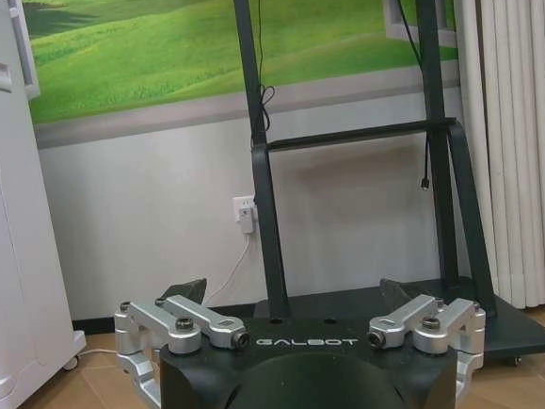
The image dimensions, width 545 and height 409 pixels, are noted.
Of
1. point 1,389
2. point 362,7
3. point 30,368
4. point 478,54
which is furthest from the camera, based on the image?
point 362,7

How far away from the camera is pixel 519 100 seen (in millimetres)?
1006

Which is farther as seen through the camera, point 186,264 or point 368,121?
point 186,264

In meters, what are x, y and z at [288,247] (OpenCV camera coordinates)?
(0.055, 0.146, 1.260)

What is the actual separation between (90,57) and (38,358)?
0.929m

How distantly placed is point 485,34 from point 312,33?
1.625 ft

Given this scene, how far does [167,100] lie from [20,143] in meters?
0.448

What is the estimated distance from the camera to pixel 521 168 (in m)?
1.023

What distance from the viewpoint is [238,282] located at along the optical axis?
1.290 meters

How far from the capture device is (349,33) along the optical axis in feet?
3.796

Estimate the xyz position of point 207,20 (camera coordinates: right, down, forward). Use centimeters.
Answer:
(-21.0, -59.6, 118.5)

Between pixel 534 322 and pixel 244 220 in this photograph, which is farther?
pixel 244 220

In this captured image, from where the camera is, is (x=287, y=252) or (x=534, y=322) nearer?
(x=534, y=322)

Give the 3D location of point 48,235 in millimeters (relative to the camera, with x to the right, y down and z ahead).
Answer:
(-626, 86, 1030)

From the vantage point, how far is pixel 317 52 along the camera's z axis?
1172mm

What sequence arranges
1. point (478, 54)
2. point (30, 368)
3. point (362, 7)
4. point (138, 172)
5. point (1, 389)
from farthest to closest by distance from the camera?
point (138, 172) → point (362, 7) → point (478, 54) → point (30, 368) → point (1, 389)

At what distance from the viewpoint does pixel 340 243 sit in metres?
1.245

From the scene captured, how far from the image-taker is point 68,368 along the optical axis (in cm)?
110.7

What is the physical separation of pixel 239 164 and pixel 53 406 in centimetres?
84.3

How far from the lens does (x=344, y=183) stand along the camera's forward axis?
121.8cm

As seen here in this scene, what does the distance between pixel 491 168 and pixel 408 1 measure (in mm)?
575

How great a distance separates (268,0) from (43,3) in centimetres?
75.0

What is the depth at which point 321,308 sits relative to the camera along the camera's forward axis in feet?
3.611
